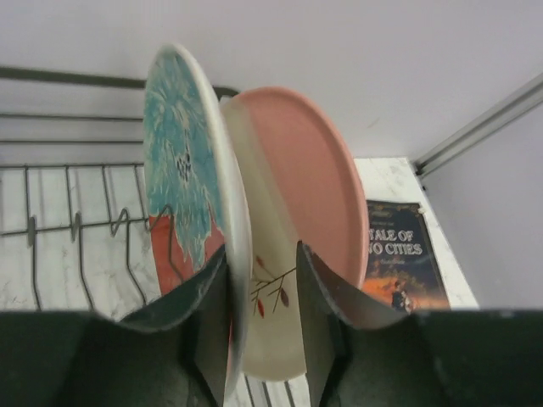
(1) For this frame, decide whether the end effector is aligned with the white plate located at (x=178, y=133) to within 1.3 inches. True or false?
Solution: false
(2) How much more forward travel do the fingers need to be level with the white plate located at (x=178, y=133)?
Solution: 0.072 metres
